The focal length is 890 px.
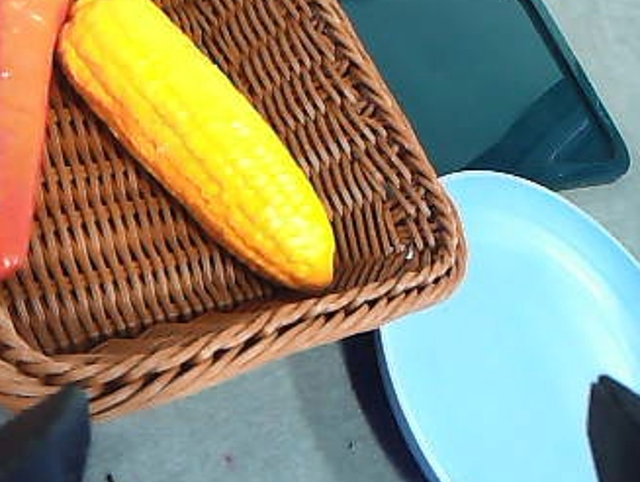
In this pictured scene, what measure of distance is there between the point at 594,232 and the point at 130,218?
0.25 meters

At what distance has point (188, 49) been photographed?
326 mm

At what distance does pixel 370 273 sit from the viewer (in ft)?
1.11

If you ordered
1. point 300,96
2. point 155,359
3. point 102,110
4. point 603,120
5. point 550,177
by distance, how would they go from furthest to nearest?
1. point 603,120
2. point 550,177
3. point 300,96
4. point 102,110
5. point 155,359

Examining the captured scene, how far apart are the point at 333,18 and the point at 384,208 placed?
0.277ft

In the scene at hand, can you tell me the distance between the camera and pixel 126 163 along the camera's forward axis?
1.127 feet

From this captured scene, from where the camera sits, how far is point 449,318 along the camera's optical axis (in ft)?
1.34

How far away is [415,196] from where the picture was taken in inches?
13.86

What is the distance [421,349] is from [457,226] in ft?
0.22

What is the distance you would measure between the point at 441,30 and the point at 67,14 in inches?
10.32

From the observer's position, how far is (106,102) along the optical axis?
1.055 ft

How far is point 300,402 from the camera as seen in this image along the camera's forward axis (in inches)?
13.67

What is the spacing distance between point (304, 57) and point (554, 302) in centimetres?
18.6

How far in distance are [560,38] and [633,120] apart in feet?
0.25

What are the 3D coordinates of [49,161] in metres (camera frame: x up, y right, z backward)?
(0.029, -0.099, -0.329)

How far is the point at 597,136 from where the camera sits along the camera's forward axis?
22.16 inches

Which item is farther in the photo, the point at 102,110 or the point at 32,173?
the point at 102,110

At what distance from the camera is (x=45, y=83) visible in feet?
1.01

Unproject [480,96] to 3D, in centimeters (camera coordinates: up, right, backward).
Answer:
(8.4, 9.4, -51.5)

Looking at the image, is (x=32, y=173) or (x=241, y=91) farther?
(x=241, y=91)

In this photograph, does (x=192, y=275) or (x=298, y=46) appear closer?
(x=192, y=275)

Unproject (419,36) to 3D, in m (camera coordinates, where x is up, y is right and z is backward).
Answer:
(0.120, 0.058, -0.513)

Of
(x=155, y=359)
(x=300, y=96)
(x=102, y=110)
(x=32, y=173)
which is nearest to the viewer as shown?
(x=155, y=359)
